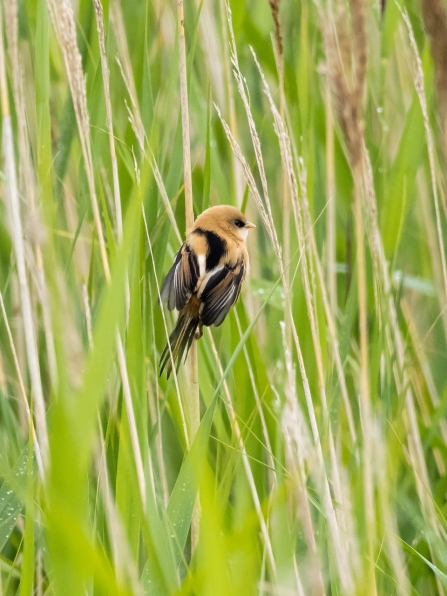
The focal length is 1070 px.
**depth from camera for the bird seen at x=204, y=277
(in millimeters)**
652 mm.

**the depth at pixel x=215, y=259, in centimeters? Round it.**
67 cm.

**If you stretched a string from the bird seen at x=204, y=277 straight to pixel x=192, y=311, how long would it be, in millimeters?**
32 mm.

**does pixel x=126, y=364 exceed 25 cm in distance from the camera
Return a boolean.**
True

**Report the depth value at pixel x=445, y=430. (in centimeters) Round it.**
65 cm.

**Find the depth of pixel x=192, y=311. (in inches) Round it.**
25 in.

